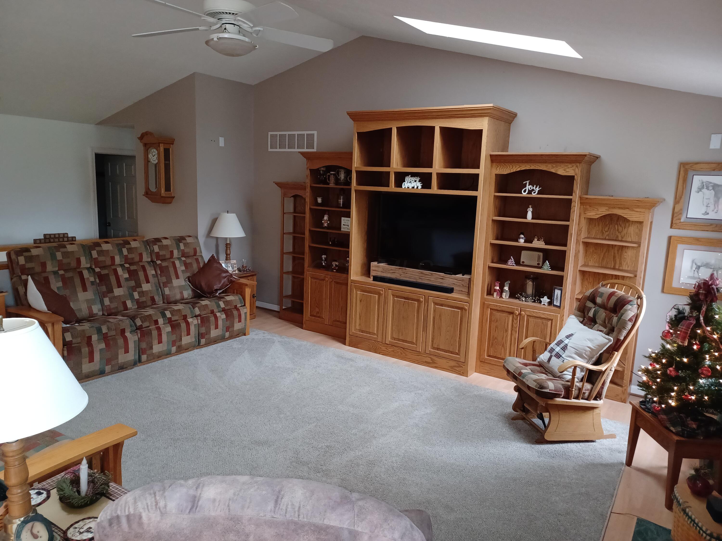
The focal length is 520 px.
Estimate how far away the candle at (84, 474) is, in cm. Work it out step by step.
Opposite edges: (83, 457), (83, 496)
Real span ≈ 14.1 cm
Span in the image = 496 - 457 = 39 px
Distance = focal length · real span / span in the image = 520 · 14.1 / 39 = 188.0 cm
